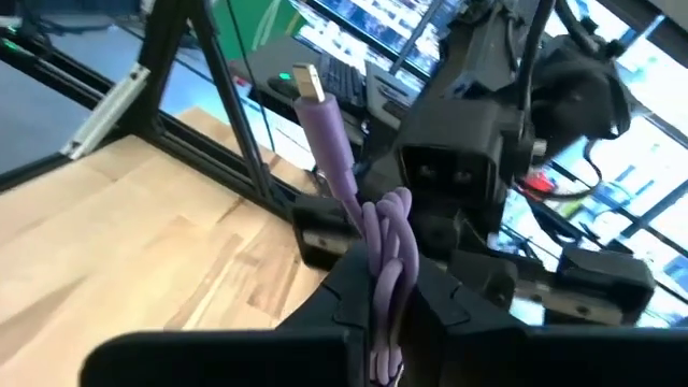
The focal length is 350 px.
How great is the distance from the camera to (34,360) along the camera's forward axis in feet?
0.866

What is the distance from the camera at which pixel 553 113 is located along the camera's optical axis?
19.9 centimetres

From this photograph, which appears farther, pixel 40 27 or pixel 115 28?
pixel 115 28

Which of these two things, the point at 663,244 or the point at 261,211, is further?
the point at 663,244

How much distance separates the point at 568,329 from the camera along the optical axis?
0.036 meters

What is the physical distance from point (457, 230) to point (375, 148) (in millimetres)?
709

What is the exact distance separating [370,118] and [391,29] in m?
2.709

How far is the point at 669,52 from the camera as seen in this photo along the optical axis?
121.72 inches

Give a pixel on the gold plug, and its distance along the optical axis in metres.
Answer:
[306,82], 0.085 metres

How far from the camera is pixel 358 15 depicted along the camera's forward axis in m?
3.177

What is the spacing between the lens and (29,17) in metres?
0.508

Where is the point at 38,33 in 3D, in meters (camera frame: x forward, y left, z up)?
(0.527, 0.477, 0.244)

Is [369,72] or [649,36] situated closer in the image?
[369,72]

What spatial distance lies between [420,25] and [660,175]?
9.145 ft

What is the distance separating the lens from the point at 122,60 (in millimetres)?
2217

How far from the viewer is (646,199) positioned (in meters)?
3.512

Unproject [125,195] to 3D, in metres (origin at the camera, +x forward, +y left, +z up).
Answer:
(0.427, 0.279, -0.001)

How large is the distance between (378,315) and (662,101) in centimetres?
434.9
